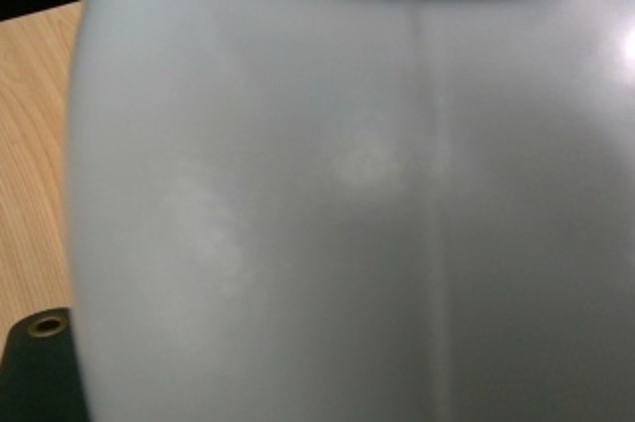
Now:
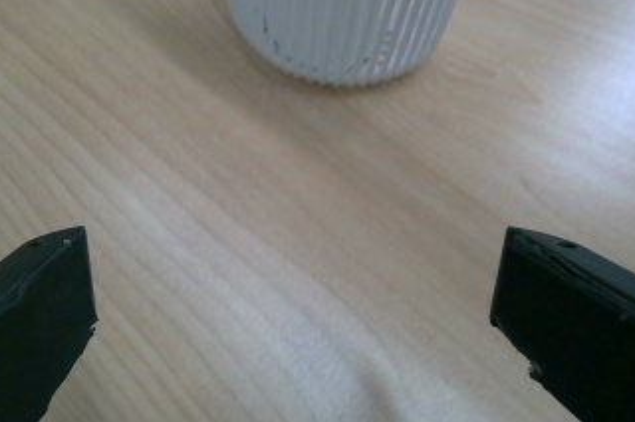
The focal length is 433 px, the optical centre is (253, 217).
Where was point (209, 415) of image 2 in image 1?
out of view
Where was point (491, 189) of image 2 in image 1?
out of view
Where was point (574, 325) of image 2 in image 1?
on the gripper
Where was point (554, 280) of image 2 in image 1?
on the gripper
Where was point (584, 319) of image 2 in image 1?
on the gripper
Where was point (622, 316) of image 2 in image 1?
on the gripper
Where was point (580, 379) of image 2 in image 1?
on the gripper
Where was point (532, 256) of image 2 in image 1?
on the gripper
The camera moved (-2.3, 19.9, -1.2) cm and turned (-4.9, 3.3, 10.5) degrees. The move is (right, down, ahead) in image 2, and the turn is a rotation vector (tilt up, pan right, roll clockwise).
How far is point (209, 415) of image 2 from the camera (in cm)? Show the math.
Match in image 1: out of view, so can't triangulate
Depth by eye ~ 13.9 cm
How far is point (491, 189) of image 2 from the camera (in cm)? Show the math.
Match in image 1: out of view, so can't triangulate
Depth by eye ~ 18.3 cm
